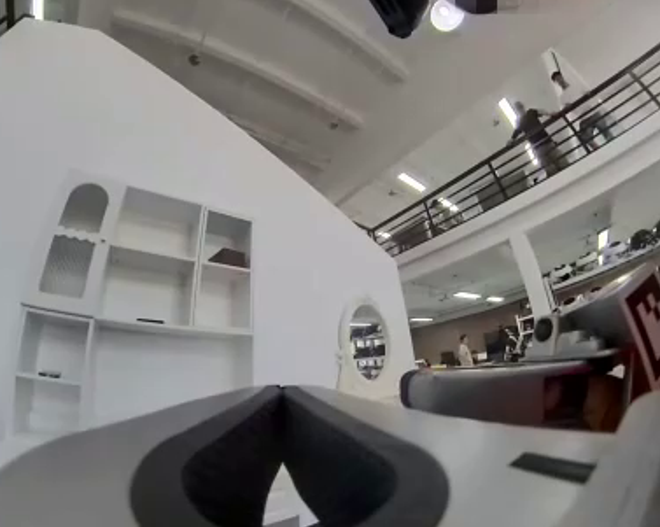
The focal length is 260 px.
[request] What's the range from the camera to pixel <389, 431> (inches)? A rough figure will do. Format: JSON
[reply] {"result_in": 3}
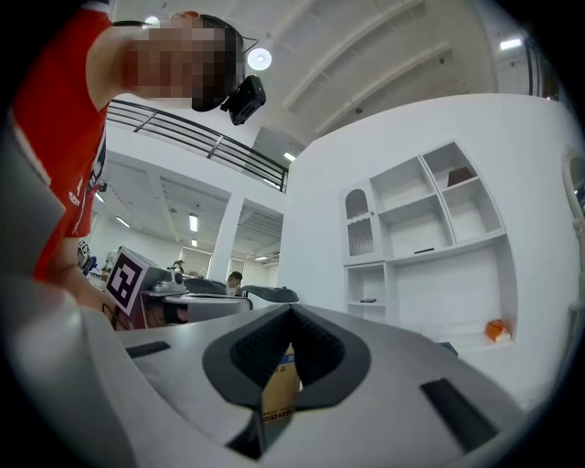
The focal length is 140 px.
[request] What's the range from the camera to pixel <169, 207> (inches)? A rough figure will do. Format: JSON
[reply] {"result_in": 105}
